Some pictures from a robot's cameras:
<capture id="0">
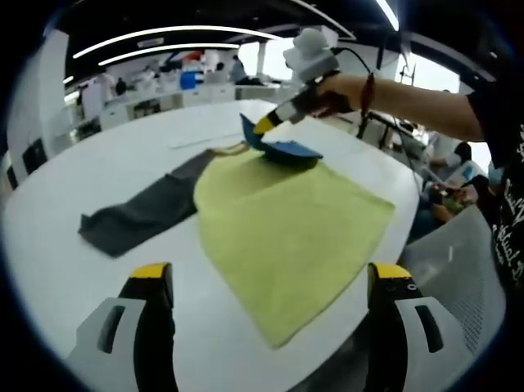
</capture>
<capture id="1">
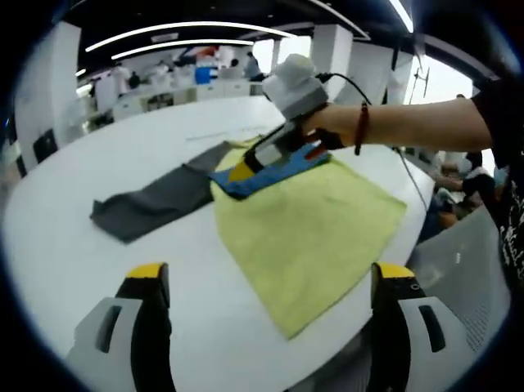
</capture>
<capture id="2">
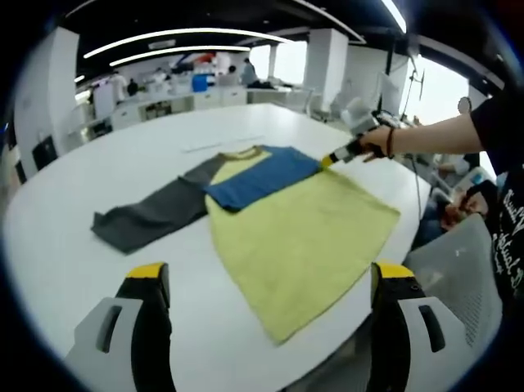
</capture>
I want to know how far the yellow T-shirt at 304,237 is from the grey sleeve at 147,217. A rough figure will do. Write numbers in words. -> eleven inches
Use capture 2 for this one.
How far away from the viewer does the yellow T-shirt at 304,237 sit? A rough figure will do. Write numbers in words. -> eleven inches
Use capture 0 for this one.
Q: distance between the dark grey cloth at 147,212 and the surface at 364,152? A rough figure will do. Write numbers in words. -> twenty-seven inches
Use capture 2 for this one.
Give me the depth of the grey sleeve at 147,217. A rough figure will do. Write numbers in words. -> ten inches
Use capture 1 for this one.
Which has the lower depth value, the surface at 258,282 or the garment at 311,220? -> the surface at 258,282
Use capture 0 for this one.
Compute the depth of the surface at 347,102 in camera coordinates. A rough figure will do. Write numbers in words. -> nine inches
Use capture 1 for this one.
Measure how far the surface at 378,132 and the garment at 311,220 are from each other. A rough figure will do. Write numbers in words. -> six inches
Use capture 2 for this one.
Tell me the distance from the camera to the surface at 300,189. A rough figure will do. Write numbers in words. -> fifteen inches
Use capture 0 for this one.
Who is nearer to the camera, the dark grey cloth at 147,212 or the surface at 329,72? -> the surface at 329,72
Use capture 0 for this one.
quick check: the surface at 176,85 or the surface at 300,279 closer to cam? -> the surface at 300,279
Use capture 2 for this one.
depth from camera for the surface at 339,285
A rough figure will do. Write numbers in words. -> eight inches
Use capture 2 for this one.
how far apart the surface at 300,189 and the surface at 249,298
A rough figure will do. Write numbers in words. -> ten inches
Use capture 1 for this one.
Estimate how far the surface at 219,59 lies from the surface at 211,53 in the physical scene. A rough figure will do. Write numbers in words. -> sixteen inches
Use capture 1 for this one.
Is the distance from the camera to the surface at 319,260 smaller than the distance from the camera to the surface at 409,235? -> yes
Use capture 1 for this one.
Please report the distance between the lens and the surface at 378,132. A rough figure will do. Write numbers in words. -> seven inches
